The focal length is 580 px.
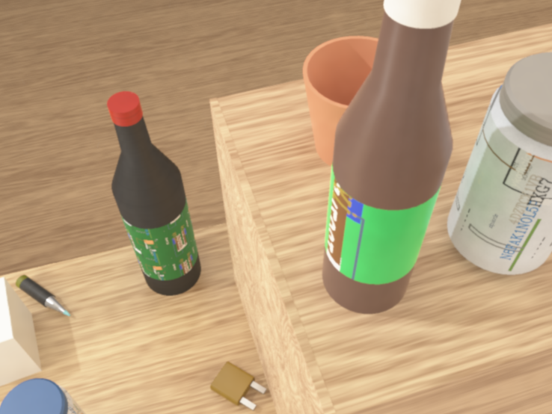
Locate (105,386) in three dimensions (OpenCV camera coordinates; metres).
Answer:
(-0.201, 0.212, 0.684)

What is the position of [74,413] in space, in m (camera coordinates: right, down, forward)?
(-0.190, 0.195, 0.547)

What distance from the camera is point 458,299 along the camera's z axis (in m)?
0.397

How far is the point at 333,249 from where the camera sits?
1.174 feet

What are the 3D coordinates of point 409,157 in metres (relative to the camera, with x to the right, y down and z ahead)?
(0.063, -0.023, 0.275)

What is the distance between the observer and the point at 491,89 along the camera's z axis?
0.526 m

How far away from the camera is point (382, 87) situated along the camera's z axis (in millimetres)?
261

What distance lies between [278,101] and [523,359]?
0.288 metres

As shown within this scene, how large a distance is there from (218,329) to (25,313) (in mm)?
237

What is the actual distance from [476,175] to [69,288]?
22.78 inches

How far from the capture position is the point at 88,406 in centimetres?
66.9

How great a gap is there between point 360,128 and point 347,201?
4.8cm

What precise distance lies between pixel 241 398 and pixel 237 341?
0.245 feet

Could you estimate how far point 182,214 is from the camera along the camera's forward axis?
0.653 metres

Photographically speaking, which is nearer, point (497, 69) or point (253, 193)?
point (253, 193)

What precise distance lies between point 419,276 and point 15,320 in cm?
47.1

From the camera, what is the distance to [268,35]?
2.340 m

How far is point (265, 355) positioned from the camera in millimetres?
623

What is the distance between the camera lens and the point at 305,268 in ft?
1.357
